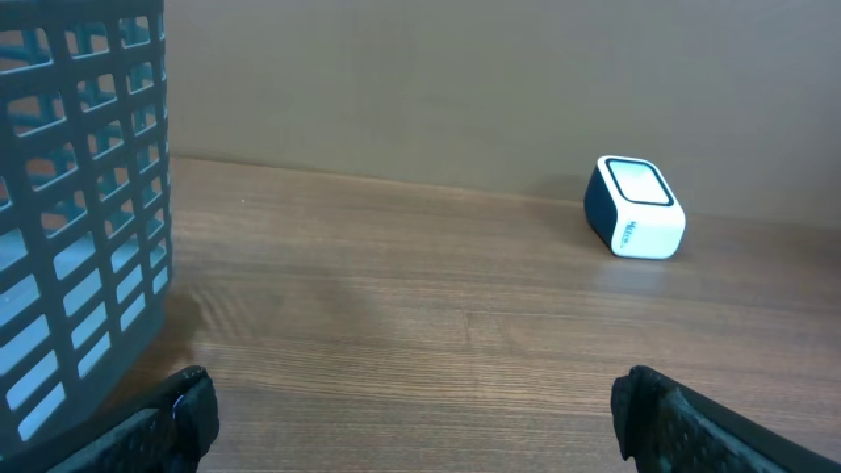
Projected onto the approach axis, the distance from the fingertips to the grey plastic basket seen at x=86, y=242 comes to 12.4 centimeters.
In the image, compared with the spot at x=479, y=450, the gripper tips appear higher.
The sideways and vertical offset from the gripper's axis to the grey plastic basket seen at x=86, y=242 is 17.4 centimeters left and 2.6 centimeters down.
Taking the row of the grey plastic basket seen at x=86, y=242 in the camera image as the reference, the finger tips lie below it.
